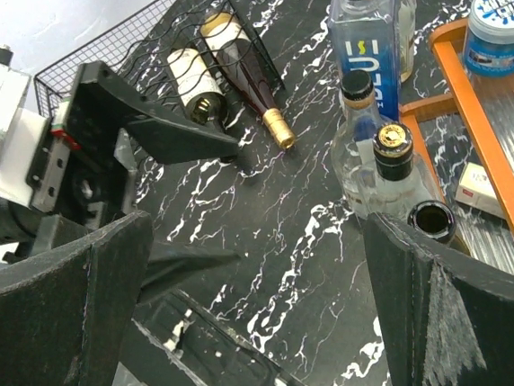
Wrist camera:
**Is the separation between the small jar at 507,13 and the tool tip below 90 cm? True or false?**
true

